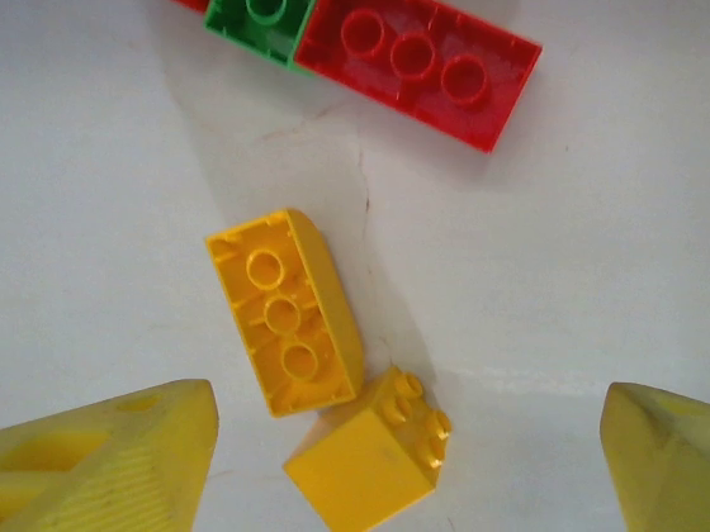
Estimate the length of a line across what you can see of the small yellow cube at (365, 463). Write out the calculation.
True size ≈ 4.9 cm
Opposite edges: (312, 504), (437, 409)
Size in pixels = √((437 − 312)² + (504 − 409)²) = 157 px
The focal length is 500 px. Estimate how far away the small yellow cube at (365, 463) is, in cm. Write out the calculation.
Distance = focal length × true size / size in pixels = 500 × 4.9 / 157 = 15.6 cm
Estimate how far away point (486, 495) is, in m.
0.174
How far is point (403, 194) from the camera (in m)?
0.167
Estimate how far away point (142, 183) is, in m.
0.189
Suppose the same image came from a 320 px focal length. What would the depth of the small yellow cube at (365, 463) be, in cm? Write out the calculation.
Distance = focal length × true size / size in pixels = 320 × 4.9 / 157 = 10.0 cm
